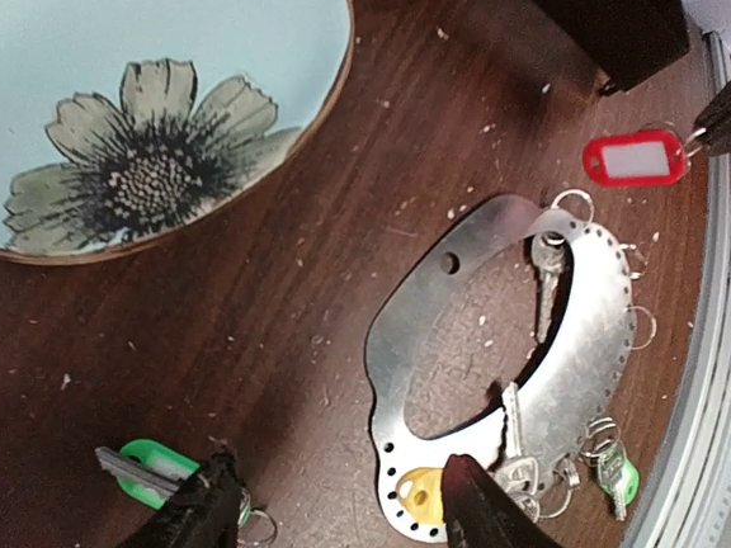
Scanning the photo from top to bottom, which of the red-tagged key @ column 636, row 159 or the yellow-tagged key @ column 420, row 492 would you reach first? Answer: The red-tagged key.
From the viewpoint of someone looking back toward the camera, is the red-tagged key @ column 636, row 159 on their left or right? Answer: Left.
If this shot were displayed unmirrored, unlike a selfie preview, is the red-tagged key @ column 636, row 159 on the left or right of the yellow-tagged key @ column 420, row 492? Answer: Right.
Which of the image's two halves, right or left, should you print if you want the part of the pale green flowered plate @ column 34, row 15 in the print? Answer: Left.
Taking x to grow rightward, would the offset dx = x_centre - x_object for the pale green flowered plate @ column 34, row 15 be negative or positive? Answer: Positive.
